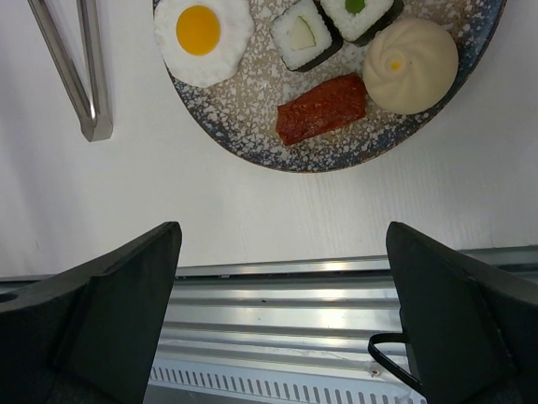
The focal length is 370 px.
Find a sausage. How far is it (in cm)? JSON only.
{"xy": [322, 109], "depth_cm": 26.9}
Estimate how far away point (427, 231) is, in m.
0.28
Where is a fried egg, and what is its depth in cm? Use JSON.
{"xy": [201, 28], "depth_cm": 30.2}
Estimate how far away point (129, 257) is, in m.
0.10
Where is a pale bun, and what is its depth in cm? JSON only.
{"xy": [411, 65], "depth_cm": 21.5}
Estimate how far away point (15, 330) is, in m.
0.06
